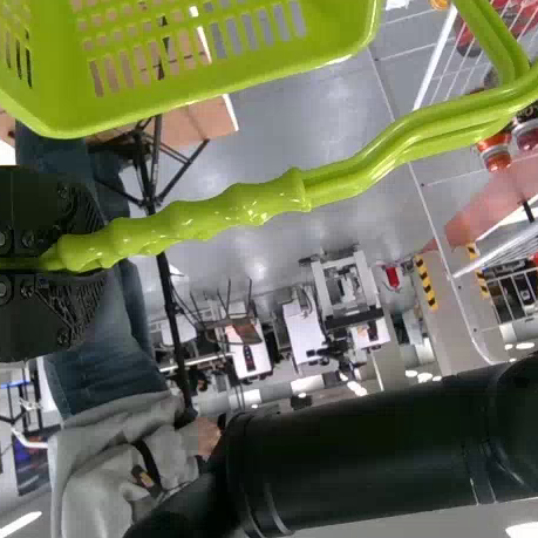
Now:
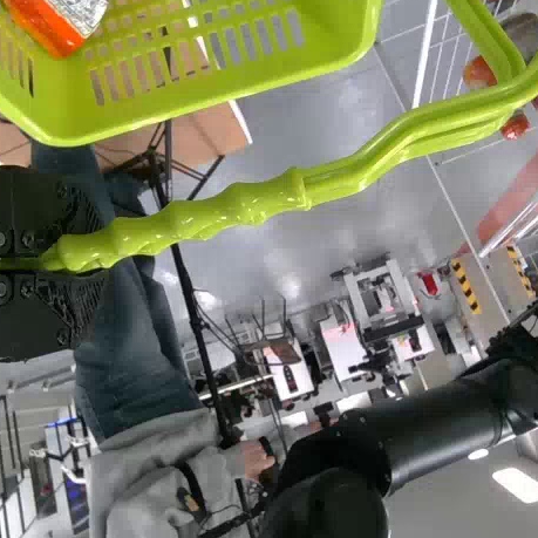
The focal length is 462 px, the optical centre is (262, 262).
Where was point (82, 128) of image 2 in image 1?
moved
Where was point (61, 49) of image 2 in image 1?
moved
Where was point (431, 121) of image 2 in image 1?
moved
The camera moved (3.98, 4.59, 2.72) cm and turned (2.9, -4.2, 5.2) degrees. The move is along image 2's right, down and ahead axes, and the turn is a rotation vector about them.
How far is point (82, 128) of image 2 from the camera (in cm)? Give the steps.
Same point in image 1: it moved, so can't triangulate
Depth by eye: about 39.7 cm
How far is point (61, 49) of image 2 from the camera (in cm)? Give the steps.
Same point in image 1: it moved, so can't triangulate
Depth by eye: about 38.2 cm
